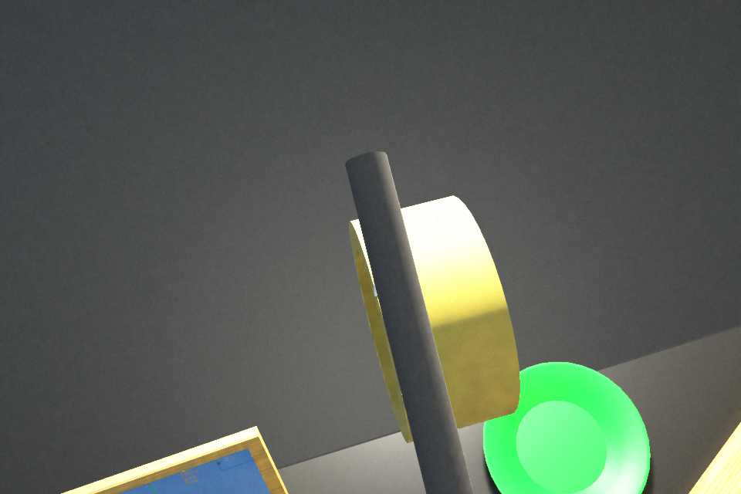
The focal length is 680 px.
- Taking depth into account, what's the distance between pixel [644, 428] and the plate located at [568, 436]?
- 0.07 metres
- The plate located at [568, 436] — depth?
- 0.61 metres
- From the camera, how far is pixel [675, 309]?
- 1.29 metres
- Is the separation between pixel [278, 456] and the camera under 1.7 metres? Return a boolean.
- True
